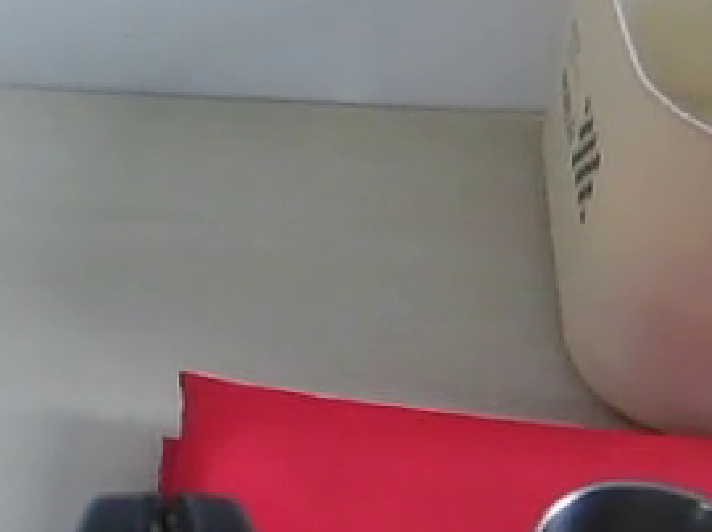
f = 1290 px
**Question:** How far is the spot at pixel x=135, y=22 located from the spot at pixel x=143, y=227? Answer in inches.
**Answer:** 4.7

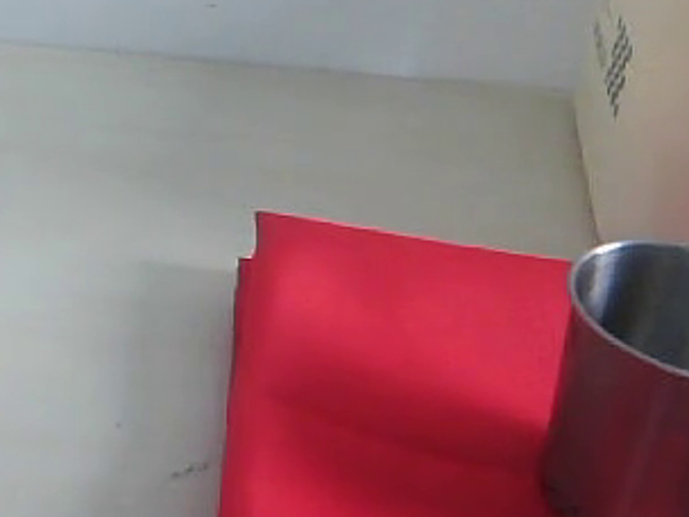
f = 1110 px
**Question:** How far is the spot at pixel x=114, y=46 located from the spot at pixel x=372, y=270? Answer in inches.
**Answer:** 11.9

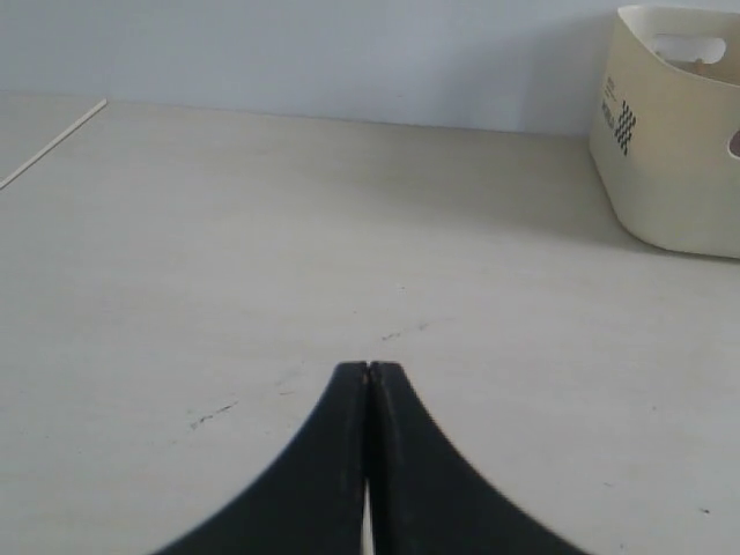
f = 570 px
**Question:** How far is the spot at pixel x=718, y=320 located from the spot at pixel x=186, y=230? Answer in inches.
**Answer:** 16.1

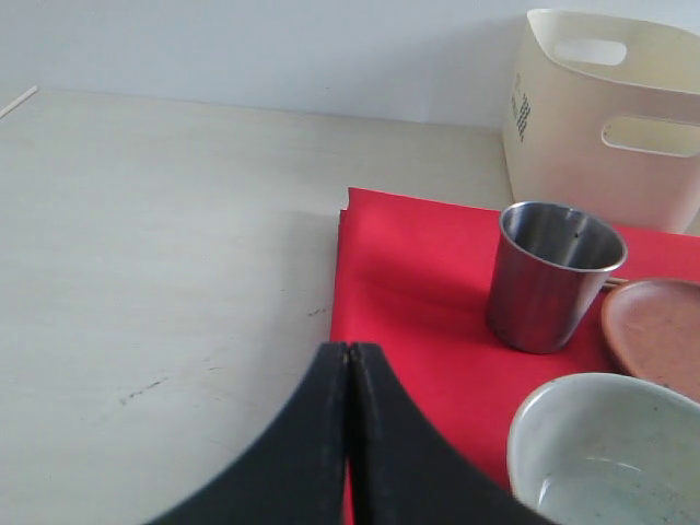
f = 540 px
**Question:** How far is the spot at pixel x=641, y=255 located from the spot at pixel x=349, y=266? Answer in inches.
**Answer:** 9.8

